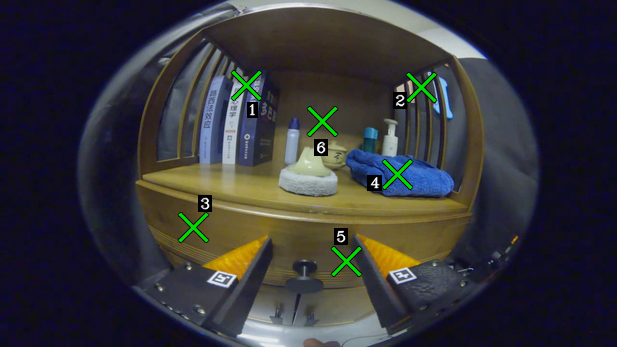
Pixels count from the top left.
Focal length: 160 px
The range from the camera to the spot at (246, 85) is 0.279 m.
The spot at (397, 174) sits 0.189 m from the camera.
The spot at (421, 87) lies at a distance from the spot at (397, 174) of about 0.369 m.
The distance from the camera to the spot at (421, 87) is 0.289 m.
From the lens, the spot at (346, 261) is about 0.143 m away.
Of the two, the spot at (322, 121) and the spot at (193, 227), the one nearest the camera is the spot at (193, 227).
